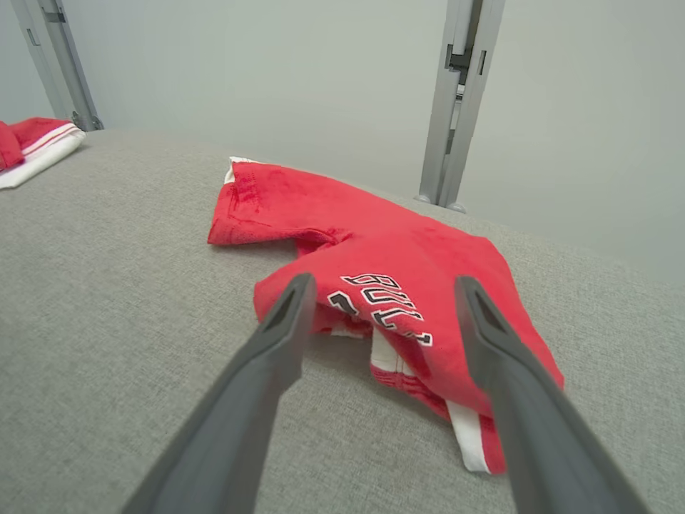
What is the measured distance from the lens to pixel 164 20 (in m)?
0.771

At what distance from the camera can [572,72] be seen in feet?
1.570

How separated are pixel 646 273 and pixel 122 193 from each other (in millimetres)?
511

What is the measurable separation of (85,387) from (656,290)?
41.9 cm

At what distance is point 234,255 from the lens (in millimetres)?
284

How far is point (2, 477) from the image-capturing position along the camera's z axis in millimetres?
165

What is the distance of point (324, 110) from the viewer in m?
0.701

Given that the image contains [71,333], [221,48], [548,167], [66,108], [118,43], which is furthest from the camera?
[66,108]

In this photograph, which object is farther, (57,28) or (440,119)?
(57,28)

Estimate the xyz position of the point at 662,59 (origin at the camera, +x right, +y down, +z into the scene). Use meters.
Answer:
(0.428, -0.265, 0.420)

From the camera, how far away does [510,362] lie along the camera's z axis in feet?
0.238

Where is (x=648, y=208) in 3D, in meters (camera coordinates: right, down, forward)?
(0.486, -0.078, 0.512)

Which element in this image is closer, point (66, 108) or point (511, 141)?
point (511, 141)

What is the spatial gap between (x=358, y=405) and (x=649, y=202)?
59.7cm

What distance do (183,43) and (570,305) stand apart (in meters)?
0.889

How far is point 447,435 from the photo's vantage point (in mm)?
172

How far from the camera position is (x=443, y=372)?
0.488 feet
